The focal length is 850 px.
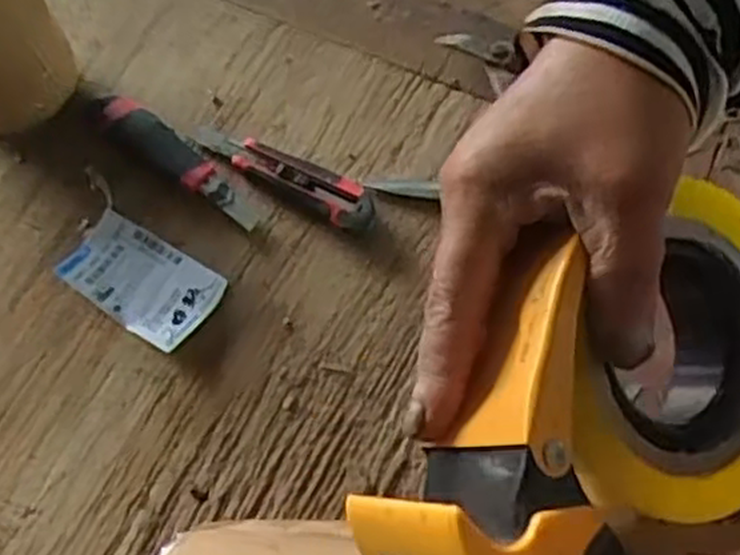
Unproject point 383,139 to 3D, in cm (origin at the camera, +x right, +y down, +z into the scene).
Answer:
(1.1, -11.7, 71.7)

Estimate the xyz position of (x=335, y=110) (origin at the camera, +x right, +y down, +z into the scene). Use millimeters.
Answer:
(-30, -144, 728)

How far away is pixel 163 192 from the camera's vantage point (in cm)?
69.2

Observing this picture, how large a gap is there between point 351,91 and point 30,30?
265 millimetres

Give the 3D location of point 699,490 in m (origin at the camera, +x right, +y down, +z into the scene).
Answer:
(0.110, 0.071, 0.286)

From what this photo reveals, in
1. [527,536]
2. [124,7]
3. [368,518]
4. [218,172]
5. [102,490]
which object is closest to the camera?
[527,536]

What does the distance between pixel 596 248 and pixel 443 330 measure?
53mm

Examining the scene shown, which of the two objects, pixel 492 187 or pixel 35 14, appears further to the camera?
pixel 35 14

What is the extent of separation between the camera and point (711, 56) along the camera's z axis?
266 mm

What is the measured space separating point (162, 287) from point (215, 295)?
4.6 cm

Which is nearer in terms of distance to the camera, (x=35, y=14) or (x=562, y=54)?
(x=562, y=54)

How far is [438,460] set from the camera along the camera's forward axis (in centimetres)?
27.4

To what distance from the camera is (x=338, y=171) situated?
0.708 metres

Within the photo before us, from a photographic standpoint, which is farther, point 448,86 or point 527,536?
point 448,86

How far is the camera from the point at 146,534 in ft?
1.997

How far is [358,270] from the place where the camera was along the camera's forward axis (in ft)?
2.208

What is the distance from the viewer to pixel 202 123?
0.725 m

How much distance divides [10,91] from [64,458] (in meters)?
0.295

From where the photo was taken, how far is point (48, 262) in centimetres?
69.8

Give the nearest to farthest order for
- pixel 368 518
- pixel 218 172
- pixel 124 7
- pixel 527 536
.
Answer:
pixel 527 536, pixel 368 518, pixel 218 172, pixel 124 7

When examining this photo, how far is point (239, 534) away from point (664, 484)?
26.1 cm

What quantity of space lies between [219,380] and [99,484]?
0.378 ft

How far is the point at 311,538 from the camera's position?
15.81 inches
